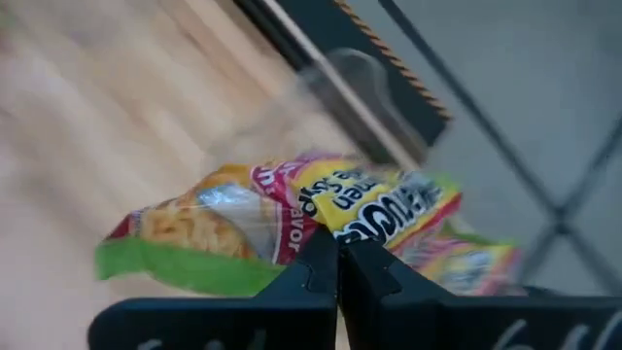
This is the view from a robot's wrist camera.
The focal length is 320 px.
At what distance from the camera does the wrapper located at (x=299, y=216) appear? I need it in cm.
11.1cm
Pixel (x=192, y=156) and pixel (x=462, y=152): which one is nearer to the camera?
pixel (x=192, y=156)
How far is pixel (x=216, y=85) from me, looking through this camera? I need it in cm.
32.9cm
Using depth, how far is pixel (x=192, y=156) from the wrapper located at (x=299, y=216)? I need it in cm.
23.2cm
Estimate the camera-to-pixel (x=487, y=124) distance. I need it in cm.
164.3cm
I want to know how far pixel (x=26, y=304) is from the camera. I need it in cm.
25.6cm
